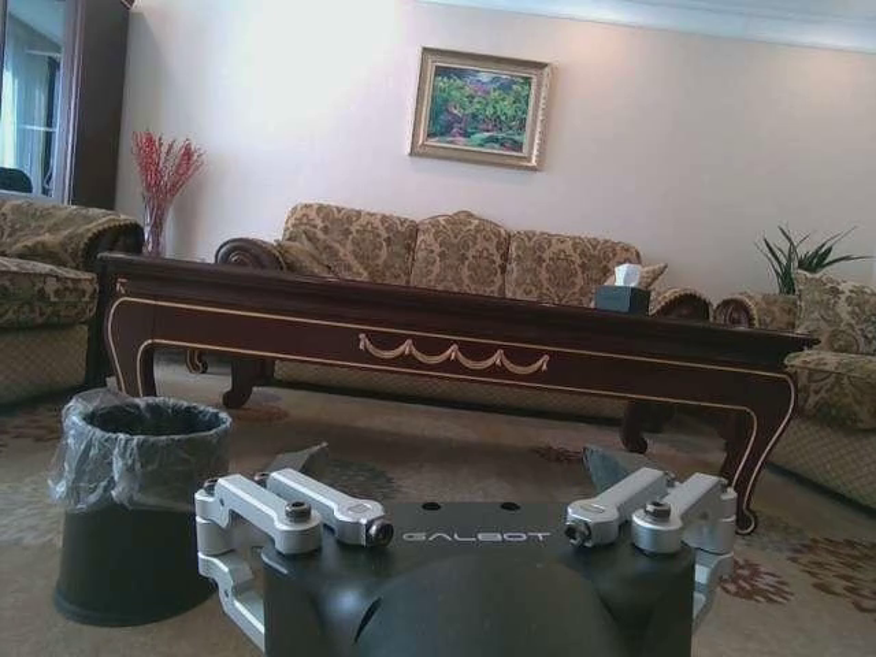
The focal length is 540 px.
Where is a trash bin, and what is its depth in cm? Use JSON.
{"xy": [132, 464], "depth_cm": 68.8}
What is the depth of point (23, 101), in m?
2.96
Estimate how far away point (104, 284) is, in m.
1.82
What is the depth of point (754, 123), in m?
3.31
